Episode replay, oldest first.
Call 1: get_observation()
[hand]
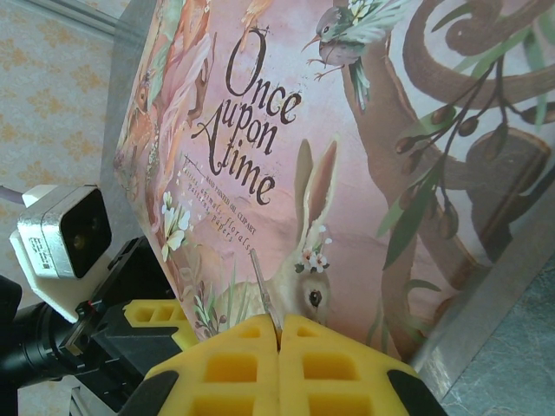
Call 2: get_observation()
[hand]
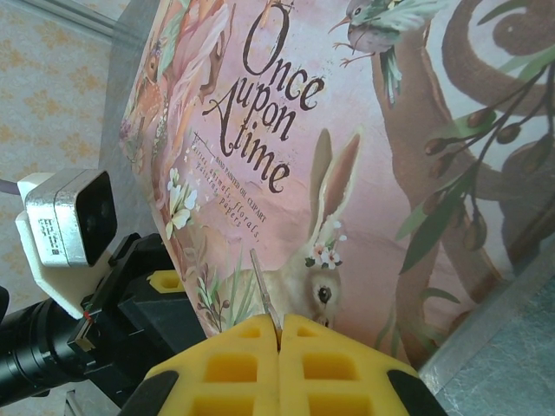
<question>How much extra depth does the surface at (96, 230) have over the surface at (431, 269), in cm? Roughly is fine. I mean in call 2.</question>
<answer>approx. 10 centimeters</answer>
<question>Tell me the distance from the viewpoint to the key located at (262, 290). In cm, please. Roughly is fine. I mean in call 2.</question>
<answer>approx. 11 centimeters</answer>
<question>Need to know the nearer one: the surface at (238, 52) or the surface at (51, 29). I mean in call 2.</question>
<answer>the surface at (238, 52)</answer>
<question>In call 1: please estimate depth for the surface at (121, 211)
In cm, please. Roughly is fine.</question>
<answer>approx. 51 centimeters</answer>
